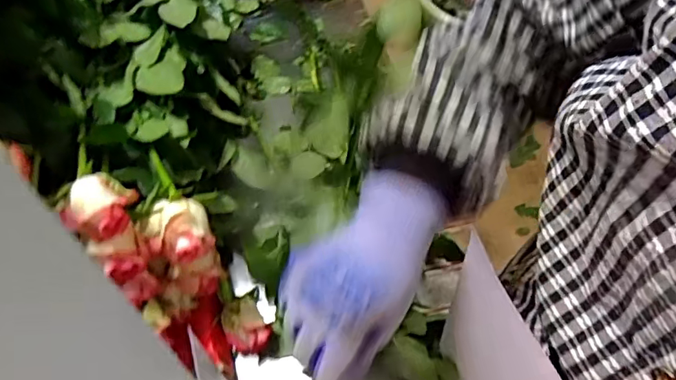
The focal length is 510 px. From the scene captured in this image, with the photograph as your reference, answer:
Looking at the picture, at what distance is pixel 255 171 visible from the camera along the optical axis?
64.0 cm

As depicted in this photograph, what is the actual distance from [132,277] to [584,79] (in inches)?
14.41

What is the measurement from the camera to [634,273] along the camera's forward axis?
24.0cm

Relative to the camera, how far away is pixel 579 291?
0.981 ft

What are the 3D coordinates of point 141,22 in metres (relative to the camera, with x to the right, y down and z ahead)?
(-0.252, -0.215, 0.662)

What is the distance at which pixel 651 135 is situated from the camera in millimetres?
204

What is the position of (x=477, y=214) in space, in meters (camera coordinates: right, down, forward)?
(0.097, 0.017, 0.358)

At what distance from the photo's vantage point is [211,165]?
63.9cm

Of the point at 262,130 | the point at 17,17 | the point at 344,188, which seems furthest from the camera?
the point at 262,130

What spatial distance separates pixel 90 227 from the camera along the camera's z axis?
413mm

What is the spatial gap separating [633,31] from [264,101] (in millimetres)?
568

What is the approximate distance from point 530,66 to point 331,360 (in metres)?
0.238

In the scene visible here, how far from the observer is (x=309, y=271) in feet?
1.096

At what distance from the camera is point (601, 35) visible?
0.315 metres

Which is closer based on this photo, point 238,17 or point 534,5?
point 534,5

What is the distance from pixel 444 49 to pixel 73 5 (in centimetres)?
45.2

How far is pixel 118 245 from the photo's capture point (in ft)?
1.394

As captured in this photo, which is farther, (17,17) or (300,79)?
(300,79)

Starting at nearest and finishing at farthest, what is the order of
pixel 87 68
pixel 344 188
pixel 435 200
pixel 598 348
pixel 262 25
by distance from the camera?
pixel 598 348
pixel 435 200
pixel 344 188
pixel 87 68
pixel 262 25

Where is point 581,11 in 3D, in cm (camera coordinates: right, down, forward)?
(15.2, -11.1, 32.1)

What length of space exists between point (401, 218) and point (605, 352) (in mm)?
141

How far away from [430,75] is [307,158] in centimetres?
28.7
